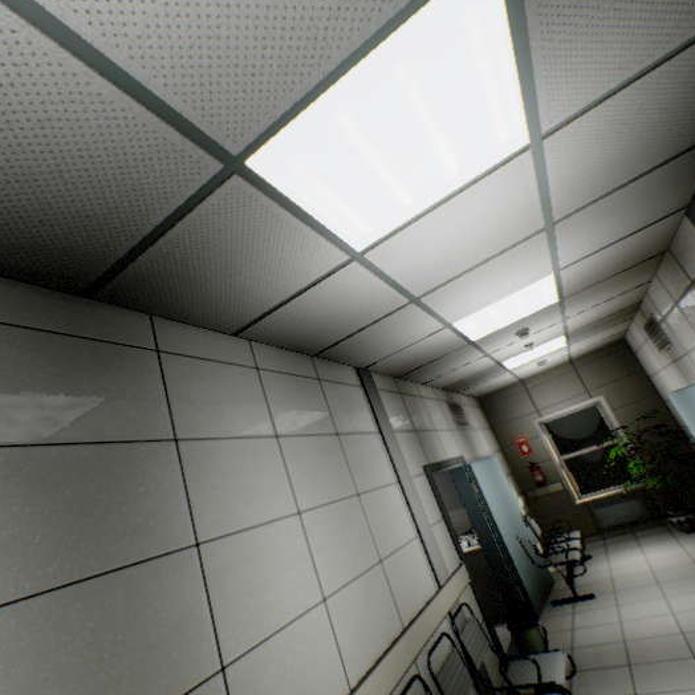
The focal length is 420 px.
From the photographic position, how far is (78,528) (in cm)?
144

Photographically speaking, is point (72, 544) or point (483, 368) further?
point (483, 368)

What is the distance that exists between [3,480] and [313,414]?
83.3 inches

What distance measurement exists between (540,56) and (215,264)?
1.54 meters

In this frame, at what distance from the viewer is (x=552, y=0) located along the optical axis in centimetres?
144

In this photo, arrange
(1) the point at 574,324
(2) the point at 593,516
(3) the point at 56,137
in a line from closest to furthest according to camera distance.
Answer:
1. (3) the point at 56,137
2. (1) the point at 574,324
3. (2) the point at 593,516

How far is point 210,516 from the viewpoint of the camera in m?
1.96

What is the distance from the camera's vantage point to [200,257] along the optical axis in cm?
194

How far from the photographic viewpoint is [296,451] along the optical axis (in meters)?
2.82

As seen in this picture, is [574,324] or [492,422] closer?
[574,324]

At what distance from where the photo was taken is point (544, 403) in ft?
30.0

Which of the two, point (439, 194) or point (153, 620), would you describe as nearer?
point (153, 620)

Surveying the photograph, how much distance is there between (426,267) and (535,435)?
7510 mm

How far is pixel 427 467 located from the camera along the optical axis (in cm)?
480

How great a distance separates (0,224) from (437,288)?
264cm

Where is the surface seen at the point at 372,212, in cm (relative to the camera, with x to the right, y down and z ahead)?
(11, -66, 210)

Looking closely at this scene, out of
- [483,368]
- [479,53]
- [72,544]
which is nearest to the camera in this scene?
[72,544]

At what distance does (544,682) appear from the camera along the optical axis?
3.14 metres

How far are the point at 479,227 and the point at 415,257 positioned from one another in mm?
405

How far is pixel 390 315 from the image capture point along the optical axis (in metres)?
3.40

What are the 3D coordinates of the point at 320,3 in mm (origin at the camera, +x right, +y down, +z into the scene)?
(-77, -934, 1169)

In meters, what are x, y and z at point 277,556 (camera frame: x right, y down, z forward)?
(-0.38, 1.12, 2.23)

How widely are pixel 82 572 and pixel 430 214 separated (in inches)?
86.7
